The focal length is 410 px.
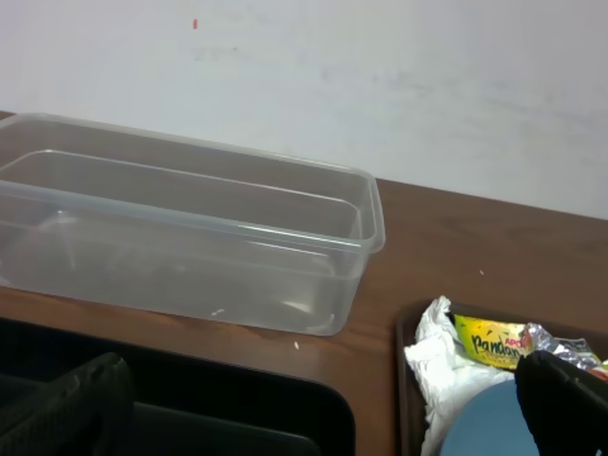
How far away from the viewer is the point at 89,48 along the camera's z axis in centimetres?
55.7

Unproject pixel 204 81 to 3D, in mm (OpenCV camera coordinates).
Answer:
(-135, -200, 568)

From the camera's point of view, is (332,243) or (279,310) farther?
(279,310)

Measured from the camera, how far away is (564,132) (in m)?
0.561

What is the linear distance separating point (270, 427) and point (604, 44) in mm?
597

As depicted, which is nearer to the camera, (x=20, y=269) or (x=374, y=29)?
(x=20, y=269)

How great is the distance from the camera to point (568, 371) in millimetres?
75

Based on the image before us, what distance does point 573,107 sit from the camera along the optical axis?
544 millimetres

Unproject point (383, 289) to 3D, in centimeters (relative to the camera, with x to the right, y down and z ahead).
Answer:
(7.6, 5.9, 39.3)

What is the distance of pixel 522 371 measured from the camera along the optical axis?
0.091 m

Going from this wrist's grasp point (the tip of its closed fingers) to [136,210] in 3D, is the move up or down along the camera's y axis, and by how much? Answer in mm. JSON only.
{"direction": "up", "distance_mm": 45}

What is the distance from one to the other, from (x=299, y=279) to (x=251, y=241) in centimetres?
4.6

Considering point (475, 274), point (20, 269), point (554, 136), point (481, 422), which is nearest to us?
point (481, 422)

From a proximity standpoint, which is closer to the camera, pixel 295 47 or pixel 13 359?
pixel 13 359

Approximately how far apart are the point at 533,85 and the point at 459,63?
0.353ft

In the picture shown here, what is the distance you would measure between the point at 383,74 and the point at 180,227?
0.386 metres

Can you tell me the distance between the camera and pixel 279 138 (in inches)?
23.59

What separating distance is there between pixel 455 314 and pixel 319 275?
0.148m

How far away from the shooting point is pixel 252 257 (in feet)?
0.938

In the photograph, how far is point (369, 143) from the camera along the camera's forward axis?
23.29 inches

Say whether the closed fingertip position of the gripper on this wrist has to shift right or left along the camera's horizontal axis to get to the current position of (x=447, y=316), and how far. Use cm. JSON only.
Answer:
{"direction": "right", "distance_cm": 12.2}

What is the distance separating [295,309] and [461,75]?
40.7cm

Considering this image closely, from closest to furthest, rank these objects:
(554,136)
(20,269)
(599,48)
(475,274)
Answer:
(20,269) < (475,274) < (599,48) < (554,136)

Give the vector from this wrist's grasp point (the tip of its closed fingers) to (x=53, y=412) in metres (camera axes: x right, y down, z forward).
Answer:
(-0.049, 0.000, -0.019)

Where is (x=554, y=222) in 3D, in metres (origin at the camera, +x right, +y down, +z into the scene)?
(0.366, -0.008, 0.581)

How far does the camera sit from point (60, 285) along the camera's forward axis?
320mm

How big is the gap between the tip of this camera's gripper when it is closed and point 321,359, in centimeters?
22.5
